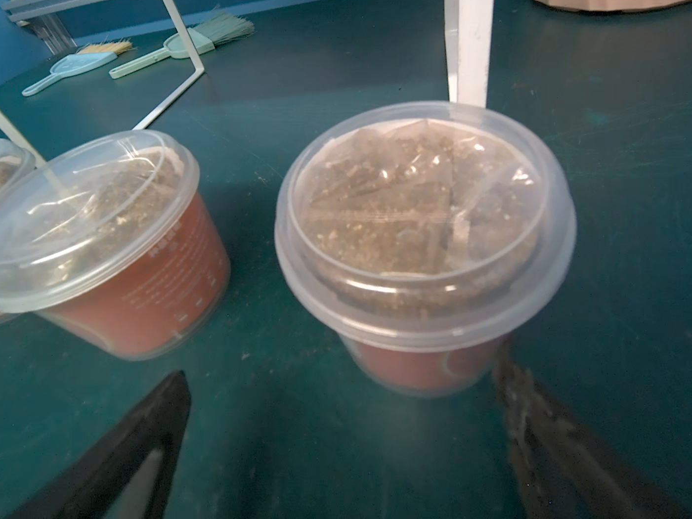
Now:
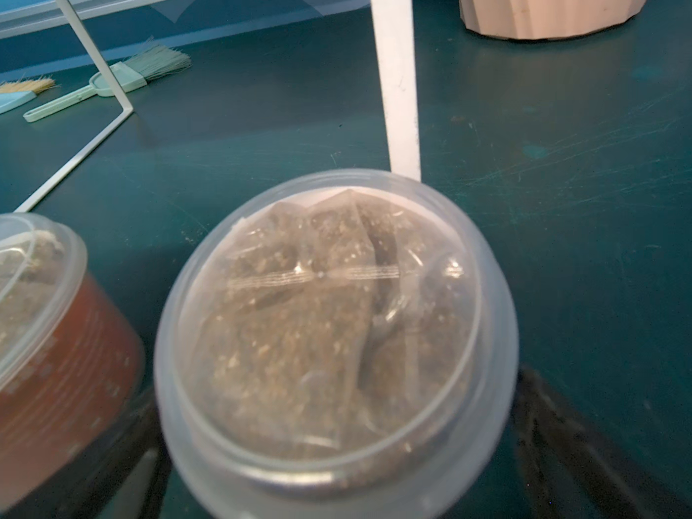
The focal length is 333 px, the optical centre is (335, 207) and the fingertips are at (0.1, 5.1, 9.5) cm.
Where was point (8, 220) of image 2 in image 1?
[141, 134]
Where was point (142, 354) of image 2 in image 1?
[228, 261]
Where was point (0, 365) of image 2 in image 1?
[145, 234]
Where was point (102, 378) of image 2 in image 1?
[205, 267]
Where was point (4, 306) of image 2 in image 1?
[143, 196]
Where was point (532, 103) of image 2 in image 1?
[598, 73]
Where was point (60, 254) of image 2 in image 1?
[180, 167]
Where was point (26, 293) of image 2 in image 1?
[157, 190]
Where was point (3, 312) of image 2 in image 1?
[143, 199]
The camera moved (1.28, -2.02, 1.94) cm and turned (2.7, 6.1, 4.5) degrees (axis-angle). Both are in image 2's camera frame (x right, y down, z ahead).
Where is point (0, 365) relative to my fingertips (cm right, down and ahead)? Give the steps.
Same point in image 1: (145, 234)
Lens distortion: small
Corrected for the turn = (145, 234) rotated by (-2.7, -6.1, -4.5) degrees = (97, 270)
Shift in x = 97 - 0 = 97 px
Pixels from centre = 97 - 335 = -238 px
Depth = (focal length * move right - pixels from centre * move ahead) / shift = (333 * 1.28 - (-238) * 1.94) / 97 = (426.24 - (-461.72)) / 97 = 887.96 / 97 = 9.2 cm
Right of the camera ~ -9.3 cm
Down from the camera ~ 4.1 cm
Offset = (right, down, depth) - fingertips = (-9.3, 4.1, 9.2) - (0.1, 5.1, 9.5) = (-9.4, -1.0, -0.3) cm
If I closed now, would that point be between the fingertips? no
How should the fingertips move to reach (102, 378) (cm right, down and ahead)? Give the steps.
Same point in image 1: (205, 267)
Lens distortion: small
Corrected for the turn = (205, 267) rotated by (-2.7, -6.1, -4.5) degrees = (167, 299)
Shift in y = 299 - 378 = -79 px
Pixels from centre = 299 - 207 = 92 px
Depth = (focal length * move down - pixels from centre * move ahead) / shift = (333 * (-2.02) - 92 * 1.94) / (-79) = (-672.66 - 178.48) / (-79) = -851.14 / (-79) = 10.8 cm
Right of the camera ~ -7.6 cm
Down from the camera ~ 5.2 cm
Offset = (right, down, depth) - fingertips = (-7.6, 5.2, 10.8) - (0.1, 5.1, 9.5) = (-7.7, 0.1, 1.3) cm
If I closed now, would that point be between the fingertips? no
